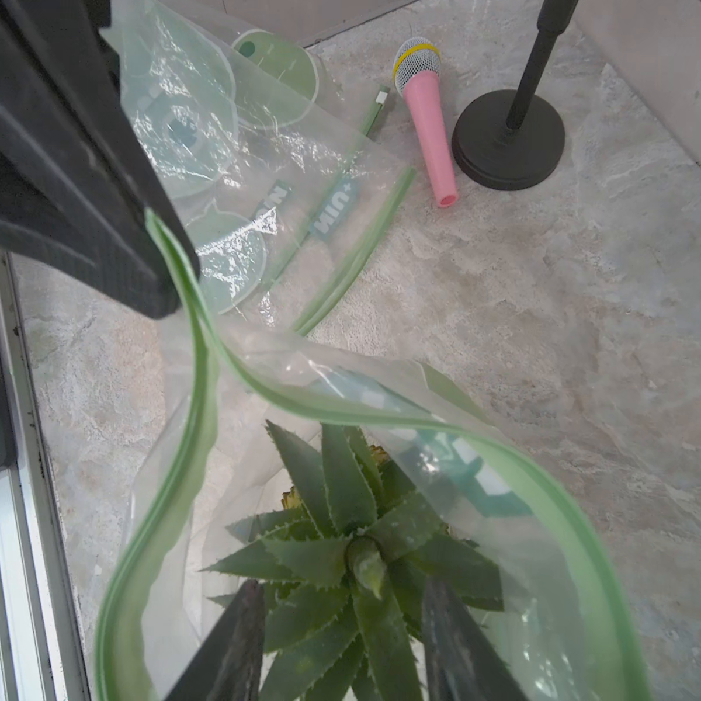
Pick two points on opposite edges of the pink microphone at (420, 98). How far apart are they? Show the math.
True size ≈ 16.7 cm
Edges: (413, 37), (433, 193)
Apparent size = √((433 − 413)² + (193 − 37)²) = 157 px
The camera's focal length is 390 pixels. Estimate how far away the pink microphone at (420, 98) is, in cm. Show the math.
Distance from the camera = focal length × true size ÷ apparent size = 390 × 16.7 ÷ 157 = 41.5 cm
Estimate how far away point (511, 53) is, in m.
0.483
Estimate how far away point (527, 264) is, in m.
0.398
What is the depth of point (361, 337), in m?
0.389
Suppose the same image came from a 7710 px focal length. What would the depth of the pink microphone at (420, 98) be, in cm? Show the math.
Distance from the camera = focal length × true size ÷ apparent size = 7710 × 16.7 ÷ 157 = 820.1 cm
